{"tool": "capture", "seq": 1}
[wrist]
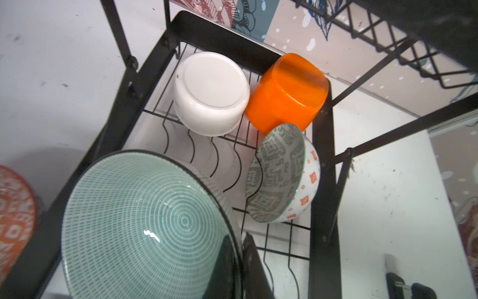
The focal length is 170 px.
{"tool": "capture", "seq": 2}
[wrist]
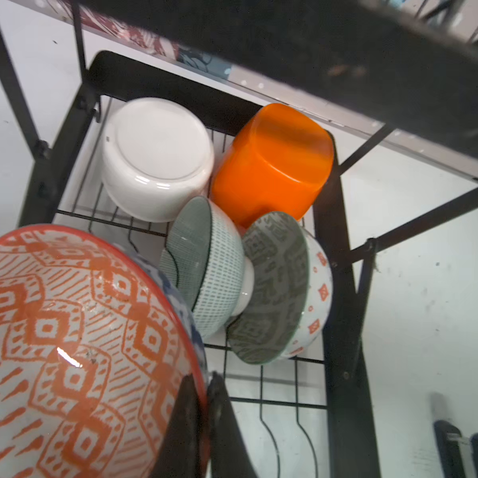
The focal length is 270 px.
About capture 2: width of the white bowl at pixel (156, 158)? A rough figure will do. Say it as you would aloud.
Ten centimetres
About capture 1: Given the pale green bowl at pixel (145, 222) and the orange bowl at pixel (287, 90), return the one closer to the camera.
The pale green bowl
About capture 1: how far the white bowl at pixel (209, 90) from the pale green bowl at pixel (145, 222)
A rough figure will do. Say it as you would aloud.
Fifteen centimetres
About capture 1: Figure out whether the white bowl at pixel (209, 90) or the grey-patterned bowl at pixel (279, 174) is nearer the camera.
The white bowl
